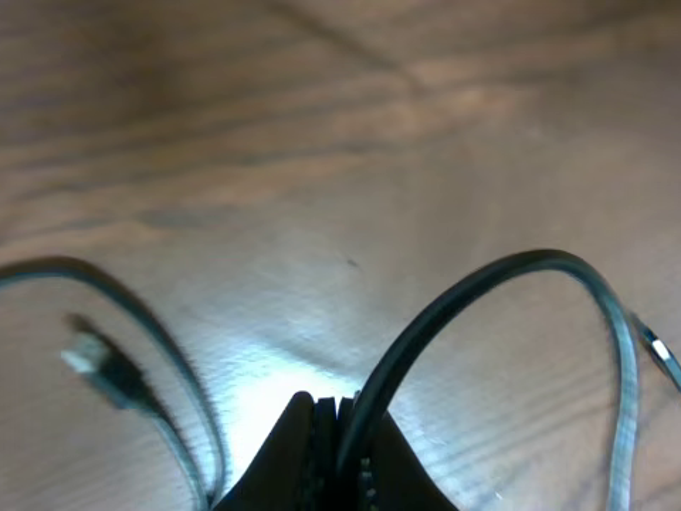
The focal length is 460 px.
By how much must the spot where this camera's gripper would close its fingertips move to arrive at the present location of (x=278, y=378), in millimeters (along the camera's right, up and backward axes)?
(-26, -22, -113)

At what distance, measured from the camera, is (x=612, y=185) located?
0.239 m

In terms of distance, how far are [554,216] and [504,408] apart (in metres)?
0.101

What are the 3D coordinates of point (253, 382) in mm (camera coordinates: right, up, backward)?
(-39, -57, -206)

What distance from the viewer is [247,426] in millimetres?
207

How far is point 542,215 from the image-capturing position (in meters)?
0.231

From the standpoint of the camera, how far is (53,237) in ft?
0.594

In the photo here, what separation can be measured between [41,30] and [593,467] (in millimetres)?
336

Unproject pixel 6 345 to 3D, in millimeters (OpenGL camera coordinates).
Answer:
(-133, -36, -181)

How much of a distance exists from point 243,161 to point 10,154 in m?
0.088

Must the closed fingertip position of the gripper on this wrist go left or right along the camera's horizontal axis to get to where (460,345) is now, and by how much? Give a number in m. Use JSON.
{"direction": "right", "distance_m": 0.061}

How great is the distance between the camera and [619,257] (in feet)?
0.802

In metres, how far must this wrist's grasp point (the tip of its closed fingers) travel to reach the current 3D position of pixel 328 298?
0.116

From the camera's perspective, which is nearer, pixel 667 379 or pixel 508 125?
pixel 508 125

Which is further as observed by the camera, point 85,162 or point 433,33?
point 433,33

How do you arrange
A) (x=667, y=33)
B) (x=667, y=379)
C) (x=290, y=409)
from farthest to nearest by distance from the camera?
(x=667, y=379)
(x=667, y=33)
(x=290, y=409)

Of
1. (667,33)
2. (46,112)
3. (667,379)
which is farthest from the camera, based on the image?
(667,379)

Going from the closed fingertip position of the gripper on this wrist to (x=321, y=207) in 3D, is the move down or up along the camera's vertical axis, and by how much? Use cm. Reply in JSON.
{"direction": "up", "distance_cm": 5.5}

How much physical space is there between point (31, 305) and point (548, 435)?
10.02 inches

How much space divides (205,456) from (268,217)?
0.361 ft

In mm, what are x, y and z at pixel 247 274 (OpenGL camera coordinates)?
(-40, -8, -200)

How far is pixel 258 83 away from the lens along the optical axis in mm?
193

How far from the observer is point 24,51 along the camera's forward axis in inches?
6.79

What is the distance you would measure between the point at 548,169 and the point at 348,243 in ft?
0.356

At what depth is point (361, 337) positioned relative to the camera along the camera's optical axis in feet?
0.706

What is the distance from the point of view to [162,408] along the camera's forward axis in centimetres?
19.7

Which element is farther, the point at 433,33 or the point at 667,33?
the point at 667,33
